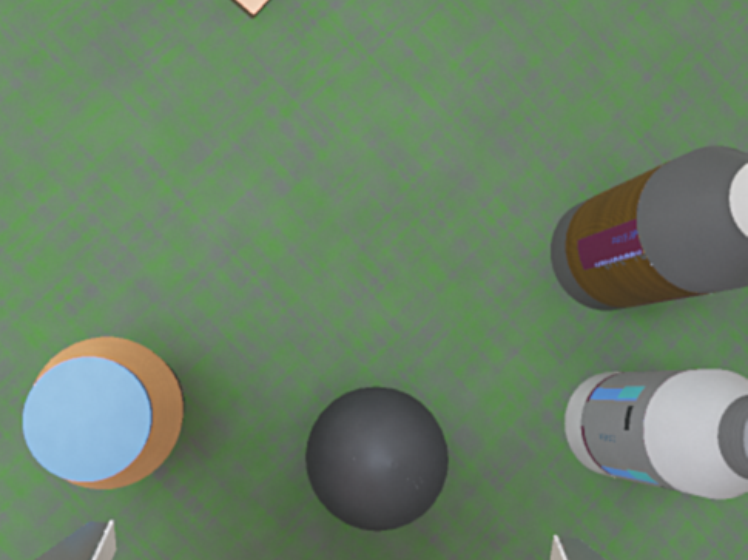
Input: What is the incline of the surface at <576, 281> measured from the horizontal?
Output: 89°
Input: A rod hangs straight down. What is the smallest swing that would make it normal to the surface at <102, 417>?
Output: 0°
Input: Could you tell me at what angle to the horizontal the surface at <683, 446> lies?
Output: 63°
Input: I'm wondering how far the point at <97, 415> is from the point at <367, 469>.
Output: 12cm
